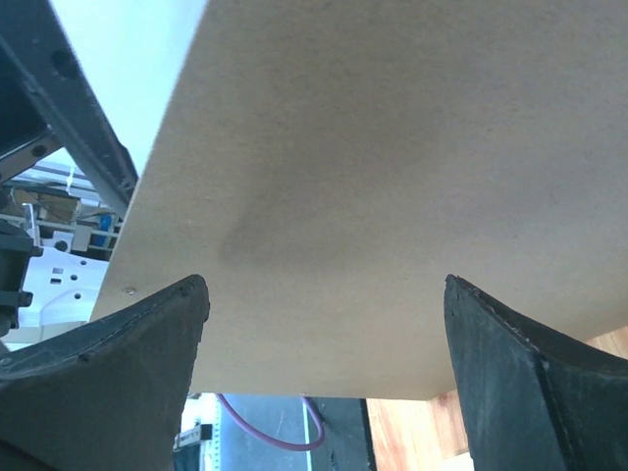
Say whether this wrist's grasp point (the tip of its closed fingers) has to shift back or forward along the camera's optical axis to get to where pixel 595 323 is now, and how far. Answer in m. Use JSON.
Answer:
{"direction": "forward", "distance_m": 0.101}

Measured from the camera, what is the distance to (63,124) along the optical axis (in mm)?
147

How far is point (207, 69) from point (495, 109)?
68 mm

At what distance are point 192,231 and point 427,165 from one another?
0.240 ft

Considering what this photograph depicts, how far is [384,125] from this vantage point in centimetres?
10.2

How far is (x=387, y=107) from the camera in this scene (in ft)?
0.321

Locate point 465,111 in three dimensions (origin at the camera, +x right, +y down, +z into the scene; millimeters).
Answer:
(37, -31, 101)

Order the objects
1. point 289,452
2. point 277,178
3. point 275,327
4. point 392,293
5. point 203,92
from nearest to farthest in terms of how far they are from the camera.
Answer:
point 203,92 → point 277,178 → point 392,293 → point 275,327 → point 289,452

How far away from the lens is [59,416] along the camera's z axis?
7.3 cm

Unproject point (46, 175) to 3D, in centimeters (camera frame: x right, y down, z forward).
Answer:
(-43.8, -9.9, 71.1)

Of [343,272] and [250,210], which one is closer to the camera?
[250,210]

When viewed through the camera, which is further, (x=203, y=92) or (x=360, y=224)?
(x=360, y=224)

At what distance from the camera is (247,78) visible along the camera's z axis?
8.9 cm

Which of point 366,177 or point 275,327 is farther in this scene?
point 275,327

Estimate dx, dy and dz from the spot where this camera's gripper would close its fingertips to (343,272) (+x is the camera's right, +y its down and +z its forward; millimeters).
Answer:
(9, -3, 12)

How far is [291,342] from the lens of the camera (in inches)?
8.72

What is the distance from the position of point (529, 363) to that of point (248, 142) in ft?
0.257

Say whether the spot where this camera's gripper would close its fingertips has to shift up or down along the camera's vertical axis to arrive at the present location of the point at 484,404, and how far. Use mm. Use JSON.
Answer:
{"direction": "down", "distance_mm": 25}

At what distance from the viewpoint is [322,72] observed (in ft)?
0.292

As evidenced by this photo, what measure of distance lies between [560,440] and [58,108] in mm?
166

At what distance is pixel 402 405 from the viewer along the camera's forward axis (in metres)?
0.429

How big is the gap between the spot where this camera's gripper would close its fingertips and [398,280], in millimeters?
40

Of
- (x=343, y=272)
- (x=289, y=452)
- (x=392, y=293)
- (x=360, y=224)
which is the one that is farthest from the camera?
(x=289, y=452)

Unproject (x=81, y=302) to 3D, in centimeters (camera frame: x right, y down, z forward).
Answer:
(-22.0, 6.4, 41.2)

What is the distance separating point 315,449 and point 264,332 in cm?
40.3

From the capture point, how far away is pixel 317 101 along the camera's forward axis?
95mm
